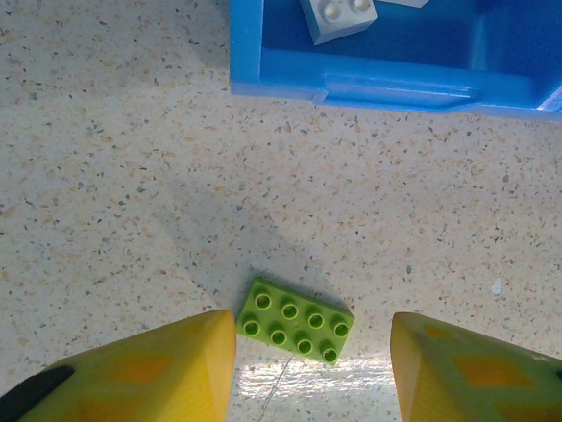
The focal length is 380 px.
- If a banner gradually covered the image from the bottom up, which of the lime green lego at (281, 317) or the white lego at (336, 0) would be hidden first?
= the lime green lego
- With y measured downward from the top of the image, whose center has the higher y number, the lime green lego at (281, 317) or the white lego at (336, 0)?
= the lime green lego
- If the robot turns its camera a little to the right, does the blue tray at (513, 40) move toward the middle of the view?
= yes
